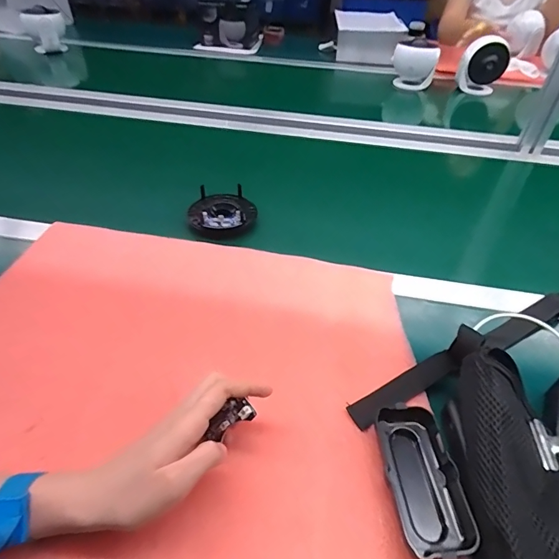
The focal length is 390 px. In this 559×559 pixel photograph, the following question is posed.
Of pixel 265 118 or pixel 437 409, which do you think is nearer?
pixel 437 409

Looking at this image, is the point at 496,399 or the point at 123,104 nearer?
the point at 496,399

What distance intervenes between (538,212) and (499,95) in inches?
25.50

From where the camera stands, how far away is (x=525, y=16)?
1227 mm

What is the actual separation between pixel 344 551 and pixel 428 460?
0.098m

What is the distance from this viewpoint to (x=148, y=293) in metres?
0.476

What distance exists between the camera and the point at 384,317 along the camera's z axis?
45.3 cm

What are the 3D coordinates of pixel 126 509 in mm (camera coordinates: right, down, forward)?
(-102, 153, 262)

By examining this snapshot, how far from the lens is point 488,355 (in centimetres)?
32.4

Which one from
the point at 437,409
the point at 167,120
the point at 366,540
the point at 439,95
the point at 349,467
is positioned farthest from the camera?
the point at 439,95

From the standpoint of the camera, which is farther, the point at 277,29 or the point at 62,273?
the point at 277,29

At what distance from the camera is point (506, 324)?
454 mm

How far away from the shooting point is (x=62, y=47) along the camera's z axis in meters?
1.242

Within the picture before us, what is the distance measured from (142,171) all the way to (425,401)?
85.2cm

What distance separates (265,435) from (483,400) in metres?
0.183

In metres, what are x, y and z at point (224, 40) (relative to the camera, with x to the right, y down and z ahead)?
(-0.180, -0.777, 1.271)

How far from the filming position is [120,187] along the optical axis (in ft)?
3.312

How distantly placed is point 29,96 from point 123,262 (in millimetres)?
669

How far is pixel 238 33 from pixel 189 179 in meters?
0.551

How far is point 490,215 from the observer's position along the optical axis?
95.7 cm

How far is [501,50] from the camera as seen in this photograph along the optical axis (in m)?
0.999

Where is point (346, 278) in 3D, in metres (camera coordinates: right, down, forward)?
(0.084, -0.001, 0.494)

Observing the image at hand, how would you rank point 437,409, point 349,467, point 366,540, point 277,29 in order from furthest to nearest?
point 277,29
point 437,409
point 349,467
point 366,540
